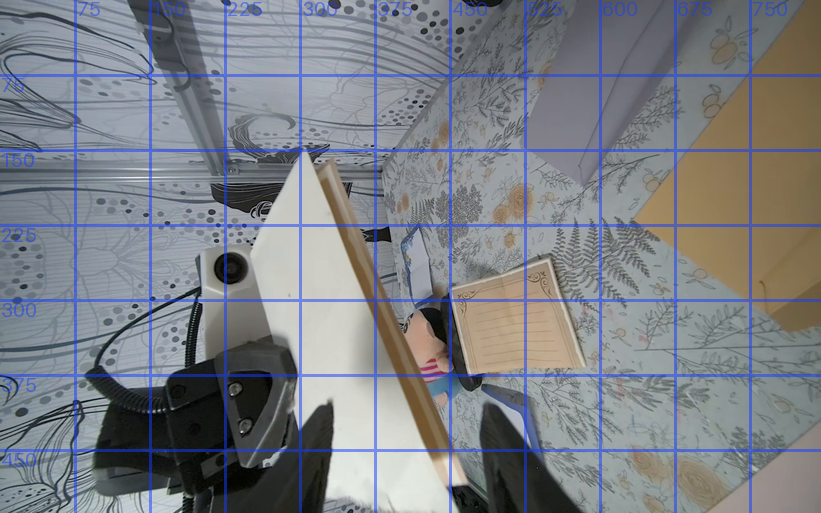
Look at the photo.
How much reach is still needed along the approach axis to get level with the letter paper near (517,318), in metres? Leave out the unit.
0.287
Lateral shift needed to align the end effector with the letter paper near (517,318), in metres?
right by 0.163
